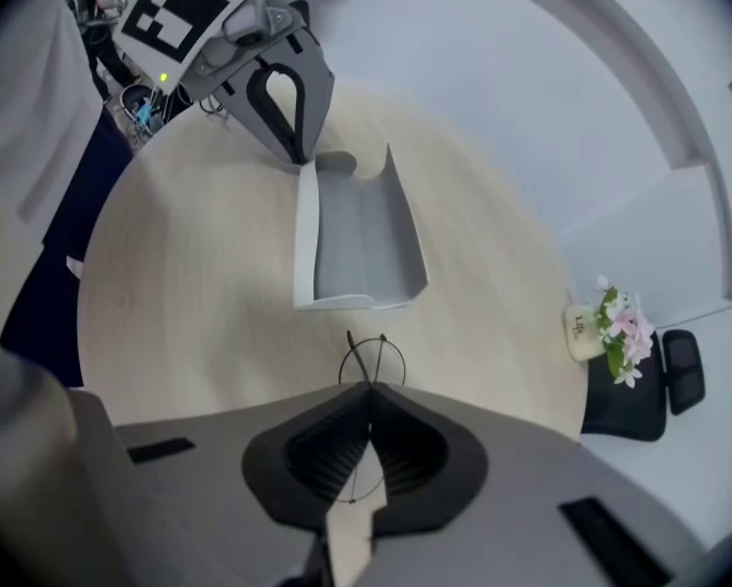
Range to point 228,279 in inches? 5.5 inches
How far does the camera sit from point 192,383 in inches? 4.3 inches
How far away from the viewer does point 196,390 sit in inches? 4.3 inches
